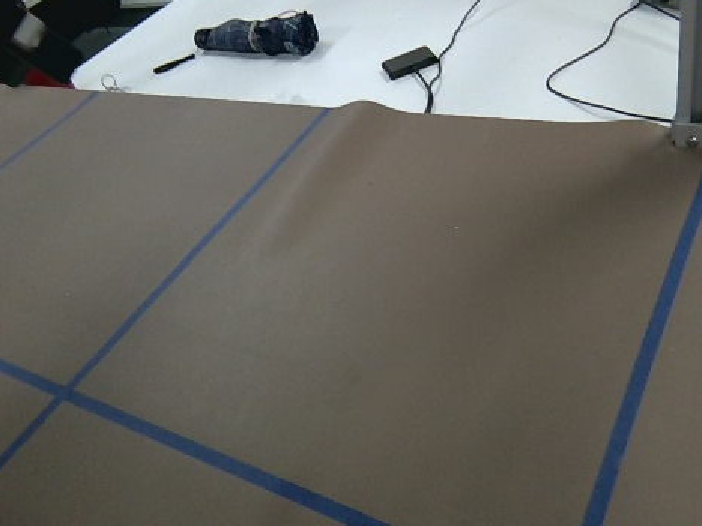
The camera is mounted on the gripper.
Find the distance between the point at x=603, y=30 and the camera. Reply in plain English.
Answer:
The point at x=603, y=30 sits about 0.834 m away.
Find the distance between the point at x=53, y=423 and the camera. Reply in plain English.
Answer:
The point at x=53, y=423 sits about 0.488 m away.
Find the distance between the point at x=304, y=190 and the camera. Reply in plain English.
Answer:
The point at x=304, y=190 sits about 0.525 m away.
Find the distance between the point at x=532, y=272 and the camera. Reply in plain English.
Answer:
The point at x=532, y=272 sits about 0.433 m away.
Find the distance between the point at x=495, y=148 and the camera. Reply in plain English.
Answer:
The point at x=495, y=148 sits about 0.490 m away.
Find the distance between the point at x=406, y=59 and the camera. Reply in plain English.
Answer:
The point at x=406, y=59 sits about 0.897 m away.
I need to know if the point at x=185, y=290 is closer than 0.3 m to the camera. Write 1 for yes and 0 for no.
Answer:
0
